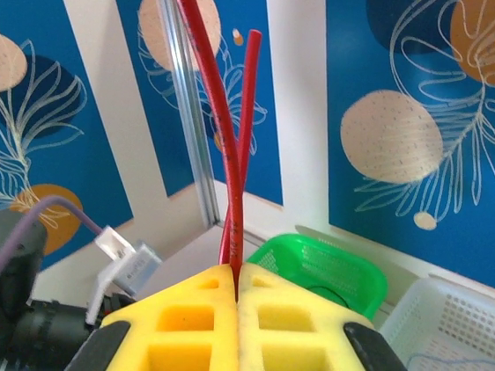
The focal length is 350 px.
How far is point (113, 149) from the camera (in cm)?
80.6
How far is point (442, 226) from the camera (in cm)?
57.8
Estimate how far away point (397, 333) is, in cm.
55.9
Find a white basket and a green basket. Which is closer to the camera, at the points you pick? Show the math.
White basket: at (443, 326), depth ≈ 61.7 cm
Green basket: at (340, 276), depth ≈ 73.1 cm
Depths: 61.7 < 73.1
Answer: white basket
